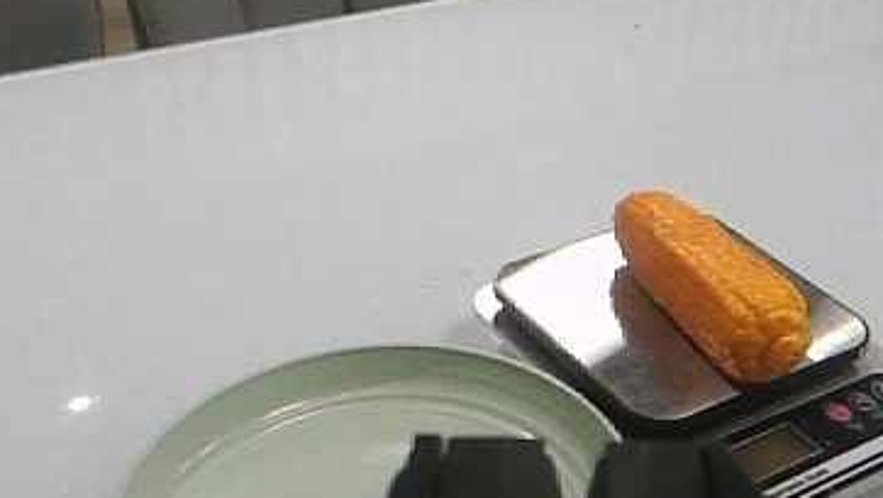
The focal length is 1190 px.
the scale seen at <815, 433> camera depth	50.7 cm.
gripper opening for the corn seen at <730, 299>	4.5 cm.
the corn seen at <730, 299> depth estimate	49.9 cm.
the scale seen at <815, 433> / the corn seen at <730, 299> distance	6.9 cm.
